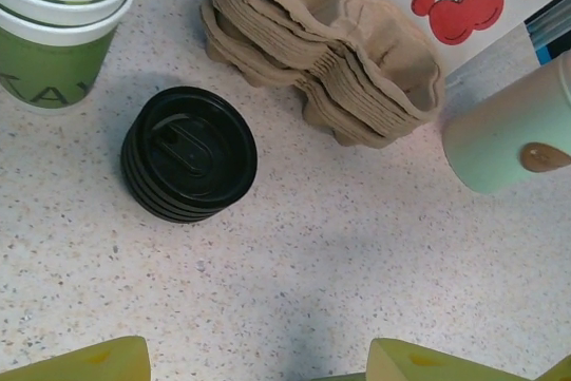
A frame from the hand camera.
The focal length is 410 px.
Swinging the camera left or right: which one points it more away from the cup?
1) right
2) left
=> 2
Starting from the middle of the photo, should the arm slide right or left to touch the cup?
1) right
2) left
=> 1
